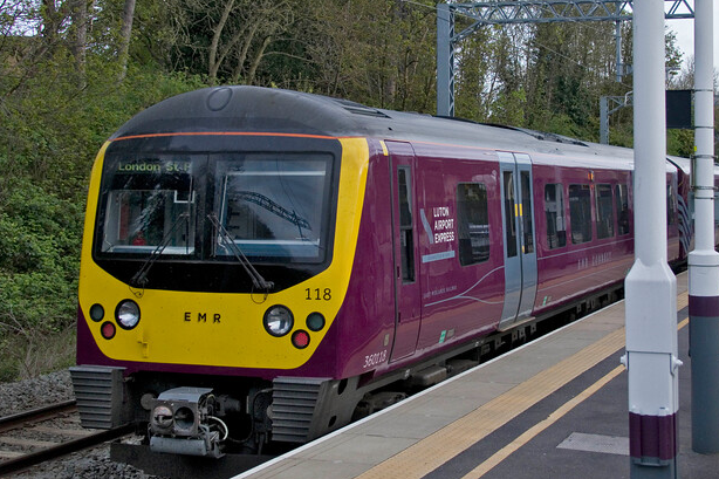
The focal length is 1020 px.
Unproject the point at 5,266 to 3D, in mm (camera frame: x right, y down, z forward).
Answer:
(-6306, 484, 18524)

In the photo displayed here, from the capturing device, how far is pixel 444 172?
998 cm

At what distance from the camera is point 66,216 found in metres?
20.2

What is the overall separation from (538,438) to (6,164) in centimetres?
1497

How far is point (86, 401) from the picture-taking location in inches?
326

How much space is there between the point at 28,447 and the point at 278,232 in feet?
12.0

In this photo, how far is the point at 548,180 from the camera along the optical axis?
1348 cm

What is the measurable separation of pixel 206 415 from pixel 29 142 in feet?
45.6

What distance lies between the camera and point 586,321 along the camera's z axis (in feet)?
49.0

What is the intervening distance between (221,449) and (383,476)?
5.48 ft

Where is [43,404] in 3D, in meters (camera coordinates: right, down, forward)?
(-3.56, 1.86, 11.67)

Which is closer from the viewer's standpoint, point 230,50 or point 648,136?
point 648,136

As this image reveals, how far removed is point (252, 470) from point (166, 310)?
1644 millimetres

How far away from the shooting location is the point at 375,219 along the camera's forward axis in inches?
325

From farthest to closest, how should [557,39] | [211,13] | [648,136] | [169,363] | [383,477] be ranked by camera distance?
1. [557,39]
2. [211,13]
3. [169,363]
4. [383,477]
5. [648,136]

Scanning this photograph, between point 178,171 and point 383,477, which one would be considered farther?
point 178,171

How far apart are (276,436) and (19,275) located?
11.3m

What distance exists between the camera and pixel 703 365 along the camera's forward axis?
7.49 meters

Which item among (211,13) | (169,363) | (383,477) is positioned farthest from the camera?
(211,13)

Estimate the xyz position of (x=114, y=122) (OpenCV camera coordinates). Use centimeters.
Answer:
(-514, -246, 2176)

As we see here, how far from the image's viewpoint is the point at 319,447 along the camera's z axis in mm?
7702

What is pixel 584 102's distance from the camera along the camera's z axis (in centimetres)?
5052

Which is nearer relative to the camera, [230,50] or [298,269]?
[298,269]
